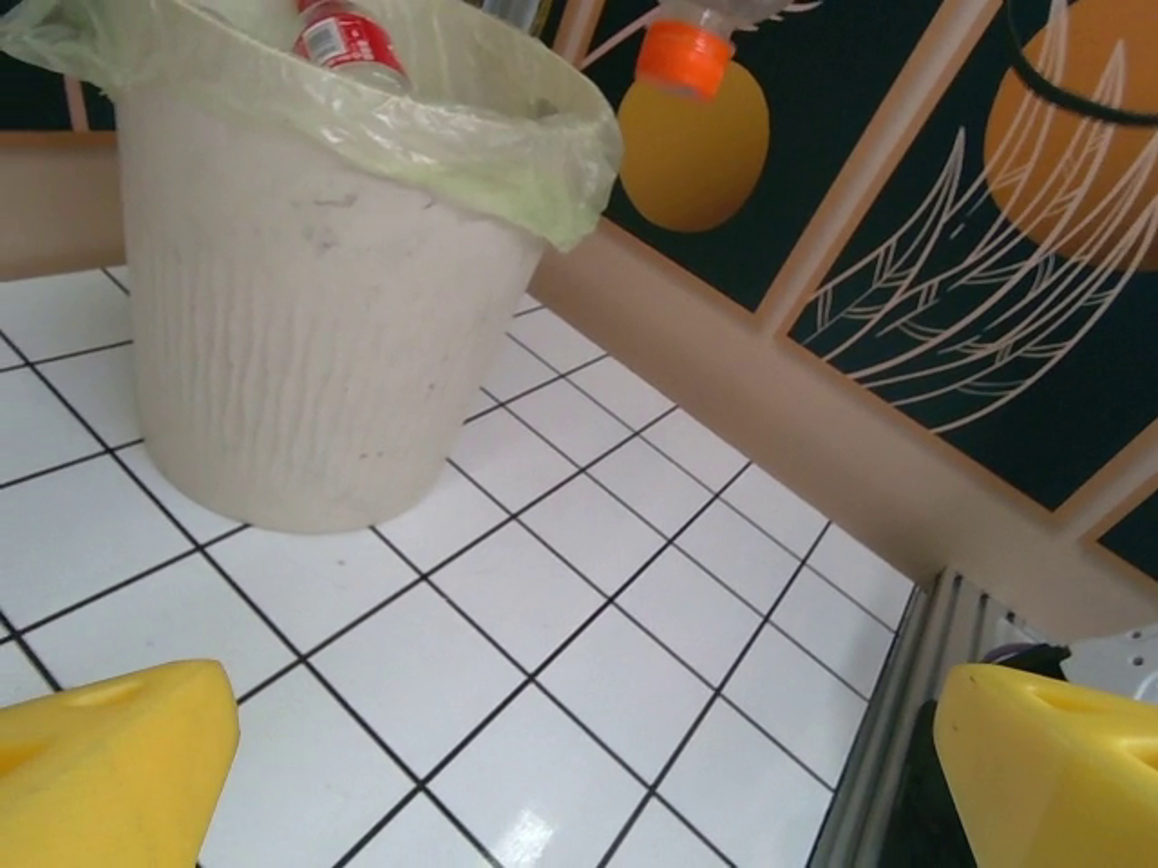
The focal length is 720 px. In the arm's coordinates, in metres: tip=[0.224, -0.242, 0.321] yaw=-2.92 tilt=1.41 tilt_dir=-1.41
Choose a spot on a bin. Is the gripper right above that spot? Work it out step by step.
Bin: pixel (310, 346)
Going straight down, the gripper lands: below the image
Offset right in the image: about -0.096 m
Offset up in the image: about 0.270 m
Image right, in the arm's axes = (cos(yaw), sin(yaw)) = (cos(-2.92), sin(-2.92)) = (-0.976, -0.220)
Image up, in the arm's axes = (-sin(yaw), cos(yaw)) = (0.220, -0.976)
Move = offset right * image right + offset up * image up = -0.096 * (-0.976, -0.220) + 0.270 * (0.220, -0.976) = (0.153, -0.242) m
Target = tip + move = (0.224, -0.242) + (0.153, -0.242) = (0.377, -0.484) m
Length of the move = sqrt(0.153^2 + (-0.242)^2) = 0.286 m
Lined up (within 0.02 m)? 0.286 >= 0.02, so no
